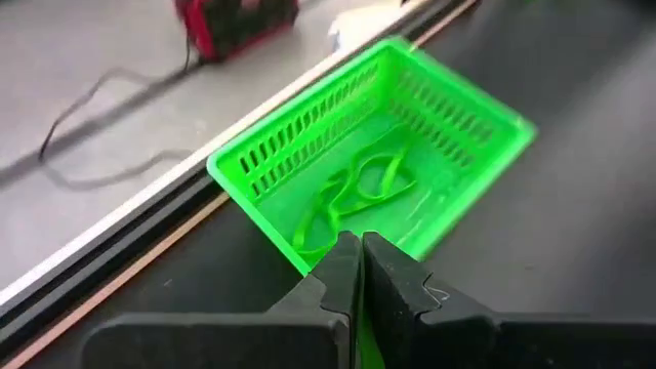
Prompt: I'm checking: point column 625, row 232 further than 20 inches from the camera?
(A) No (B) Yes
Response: A

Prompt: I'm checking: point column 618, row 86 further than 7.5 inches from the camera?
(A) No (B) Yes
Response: B

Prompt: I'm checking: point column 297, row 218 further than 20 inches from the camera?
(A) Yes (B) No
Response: B

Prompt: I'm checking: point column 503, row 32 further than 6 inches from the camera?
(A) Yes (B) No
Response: A

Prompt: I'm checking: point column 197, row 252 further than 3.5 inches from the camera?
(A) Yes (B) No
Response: A

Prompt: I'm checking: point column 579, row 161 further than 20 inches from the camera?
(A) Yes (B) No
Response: B

